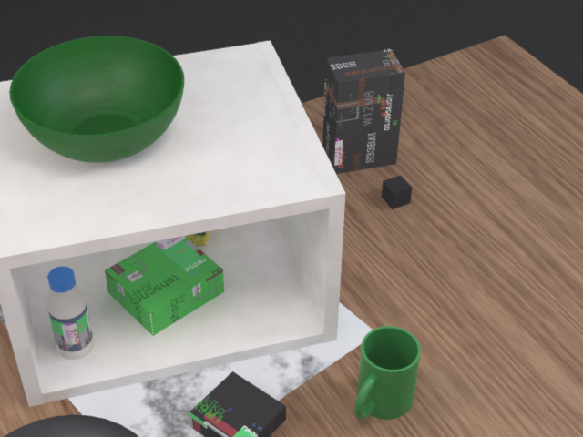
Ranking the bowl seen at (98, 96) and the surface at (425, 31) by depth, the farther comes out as the surface at (425, 31).
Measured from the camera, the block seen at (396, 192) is 1.45 meters away.
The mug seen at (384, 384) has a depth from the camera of 1.15 meters.
